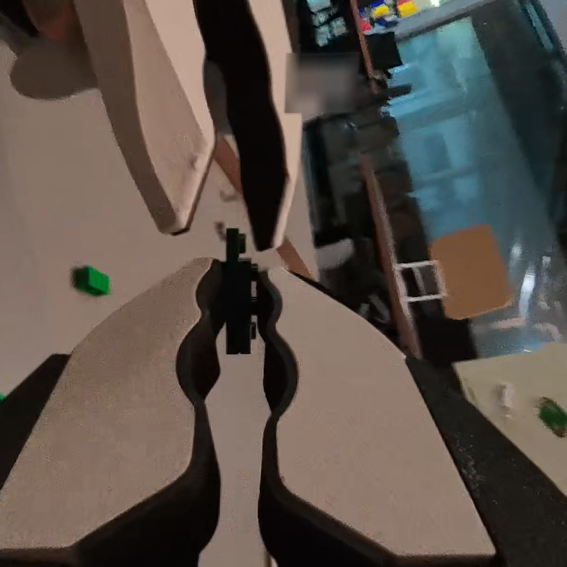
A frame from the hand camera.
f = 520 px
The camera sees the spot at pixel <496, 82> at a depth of 5163mm.
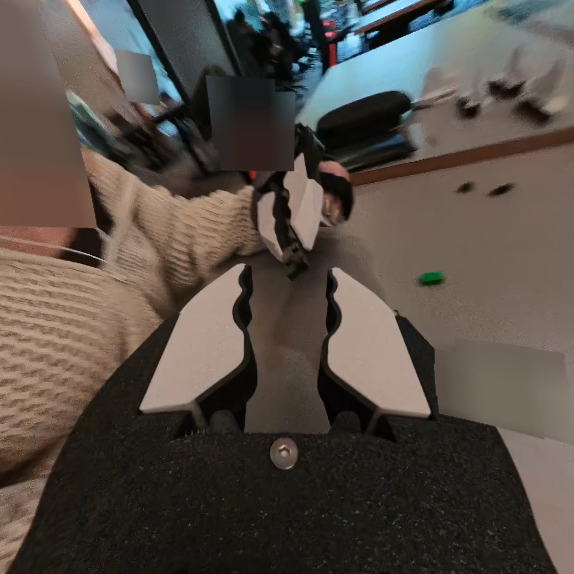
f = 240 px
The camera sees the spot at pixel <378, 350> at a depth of 78mm.
